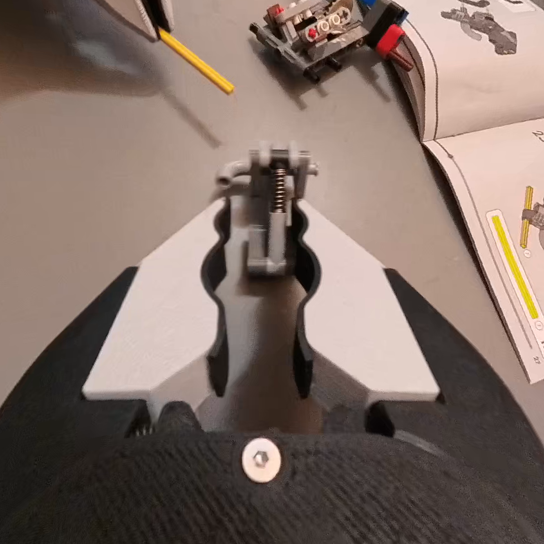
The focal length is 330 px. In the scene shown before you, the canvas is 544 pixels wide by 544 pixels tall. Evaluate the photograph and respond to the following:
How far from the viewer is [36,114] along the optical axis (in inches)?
6.08

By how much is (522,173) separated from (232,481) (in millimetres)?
215

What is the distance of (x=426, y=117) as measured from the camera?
0.178 m

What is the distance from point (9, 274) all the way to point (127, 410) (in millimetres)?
123

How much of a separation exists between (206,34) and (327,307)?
0.184 m

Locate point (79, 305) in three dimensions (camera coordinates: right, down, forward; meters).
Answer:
(-0.085, 0.014, 0.146)

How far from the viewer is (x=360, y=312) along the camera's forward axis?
0.082 m

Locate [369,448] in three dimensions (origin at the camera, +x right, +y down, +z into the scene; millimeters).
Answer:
(15, 27, 55)

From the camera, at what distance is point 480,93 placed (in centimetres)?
18.0

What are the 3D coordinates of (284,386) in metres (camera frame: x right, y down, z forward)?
(0.005, 0.049, 0.155)

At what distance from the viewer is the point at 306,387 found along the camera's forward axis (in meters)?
0.081

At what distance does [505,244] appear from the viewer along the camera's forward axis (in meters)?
0.179

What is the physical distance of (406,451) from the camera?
56mm

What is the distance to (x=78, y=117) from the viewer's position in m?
0.158

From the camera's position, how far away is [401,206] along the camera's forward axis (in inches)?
7.01
